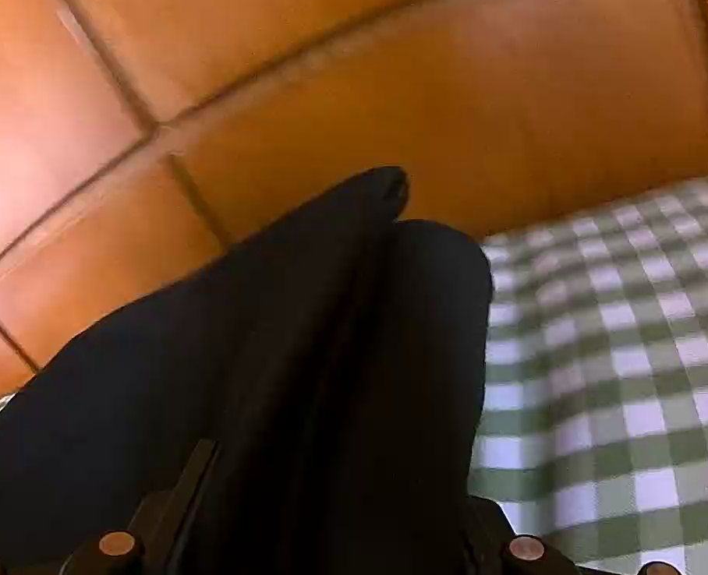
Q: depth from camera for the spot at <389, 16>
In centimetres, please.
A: 25.0 cm
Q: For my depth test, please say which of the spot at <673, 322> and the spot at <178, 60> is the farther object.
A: The spot at <178, 60>
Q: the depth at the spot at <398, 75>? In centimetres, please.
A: 27.1 cm
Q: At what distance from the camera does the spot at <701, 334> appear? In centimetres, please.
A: 15.7 cm
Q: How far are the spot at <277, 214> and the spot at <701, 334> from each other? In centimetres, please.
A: 28.1 cm
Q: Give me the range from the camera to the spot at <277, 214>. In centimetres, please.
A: 34.4 cm
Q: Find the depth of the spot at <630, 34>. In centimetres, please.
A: 22.5 cm
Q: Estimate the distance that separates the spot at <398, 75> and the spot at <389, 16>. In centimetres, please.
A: 3.7 cm
